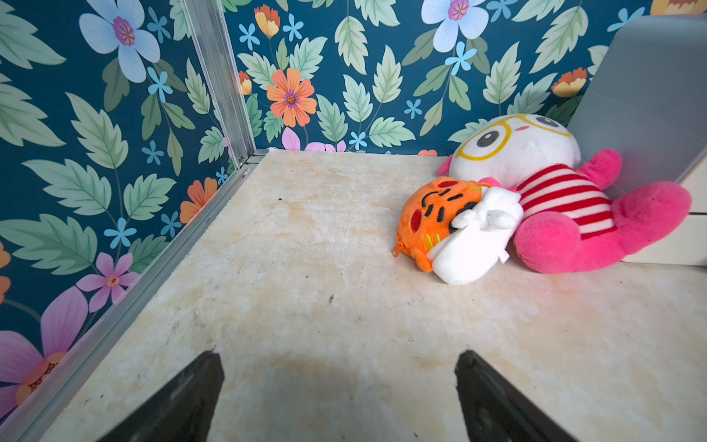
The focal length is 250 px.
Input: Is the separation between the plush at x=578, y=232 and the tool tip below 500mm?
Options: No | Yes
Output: Yes
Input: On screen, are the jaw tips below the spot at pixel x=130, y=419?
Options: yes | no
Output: no
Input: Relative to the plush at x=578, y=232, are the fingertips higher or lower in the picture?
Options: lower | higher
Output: lower
